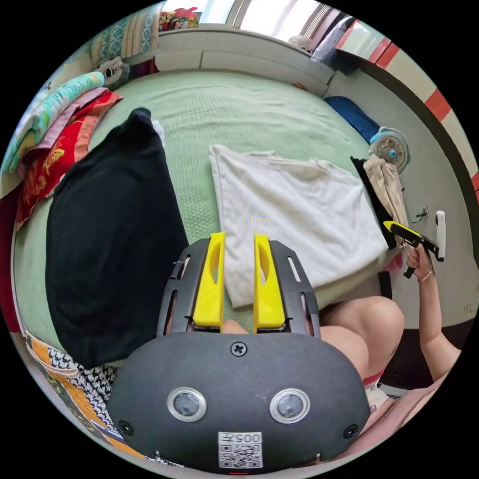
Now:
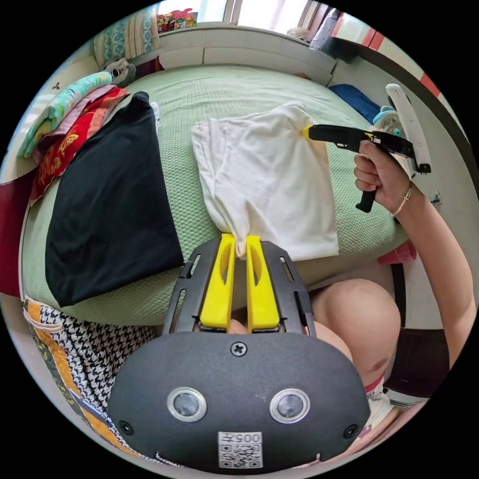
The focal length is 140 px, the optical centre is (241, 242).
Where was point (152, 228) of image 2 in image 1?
hidden
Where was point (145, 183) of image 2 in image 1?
[166, 243]
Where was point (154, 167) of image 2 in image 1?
[173, 222]
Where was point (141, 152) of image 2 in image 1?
[153, 200]
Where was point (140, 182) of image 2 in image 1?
[158, 241]
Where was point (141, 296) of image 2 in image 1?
hidden
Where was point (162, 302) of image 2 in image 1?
hidden
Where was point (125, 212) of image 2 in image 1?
[146, 276]
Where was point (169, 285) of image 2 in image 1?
hidden
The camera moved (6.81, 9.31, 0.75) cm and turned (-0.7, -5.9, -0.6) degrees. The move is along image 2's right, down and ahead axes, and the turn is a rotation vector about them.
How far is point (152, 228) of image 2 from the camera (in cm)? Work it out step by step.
Match in image 1: hidden, so can't triangulate
Depth by eye ~ 19.0 cm
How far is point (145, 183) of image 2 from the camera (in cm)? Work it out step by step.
Match in image 1: (166, 243)
Lens distortion: too large to triangulate
Depth by eye ~ 18.6 cm
